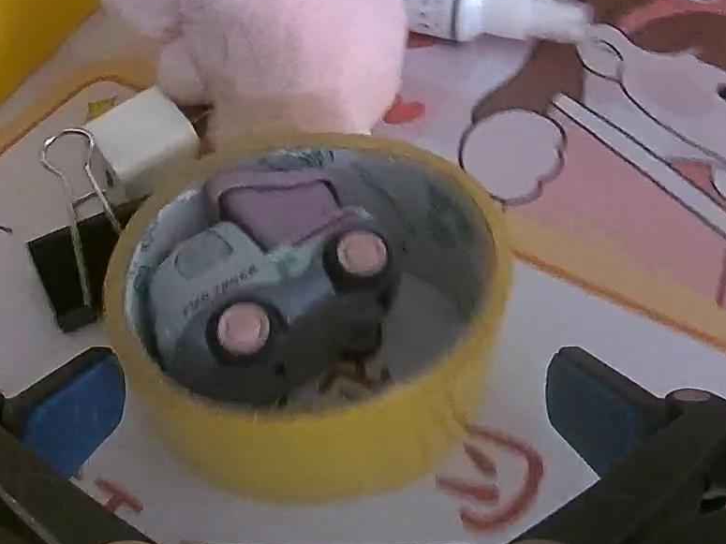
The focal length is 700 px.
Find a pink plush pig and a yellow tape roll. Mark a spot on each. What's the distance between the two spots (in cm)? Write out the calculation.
Pink plush pig: pixel (265, 7), depth ≈ 18.2 cm
Yellow tape roll: pixel (321, 448), depth ≈ 13.0 cm
Offset across the image ≈ 10.0 cm
Depth offset = 18.2 - 13.0 = 5.2 cm
Straight-line distance = √(offset across the image² + depth offset²) = √(10.0² + 5.2²) = 11.3 cm
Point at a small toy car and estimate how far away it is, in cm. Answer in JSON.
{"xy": [274, 288], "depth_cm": 14.4}
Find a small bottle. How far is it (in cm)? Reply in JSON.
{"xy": [481, 3], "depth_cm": 25.1}
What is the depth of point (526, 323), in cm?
18.2
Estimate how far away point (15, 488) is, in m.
0.066
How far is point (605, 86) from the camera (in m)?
0.249
